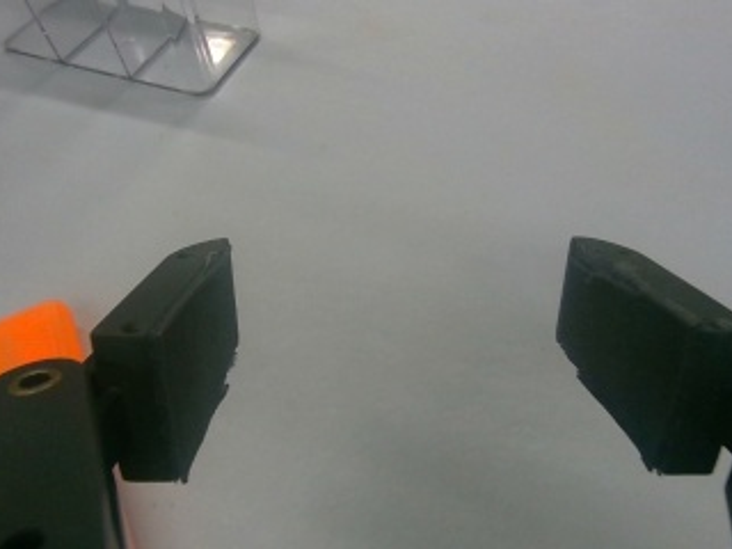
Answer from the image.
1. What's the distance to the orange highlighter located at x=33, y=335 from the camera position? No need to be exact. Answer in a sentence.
I'd estimate 15 centimeters.
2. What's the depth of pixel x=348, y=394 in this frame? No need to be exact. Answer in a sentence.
The camera is 16 centimeters from pixel x=348, y=394.
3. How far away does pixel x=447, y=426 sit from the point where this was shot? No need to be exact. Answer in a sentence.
The camera is 15 centimeters from pixel x=447, y=426.
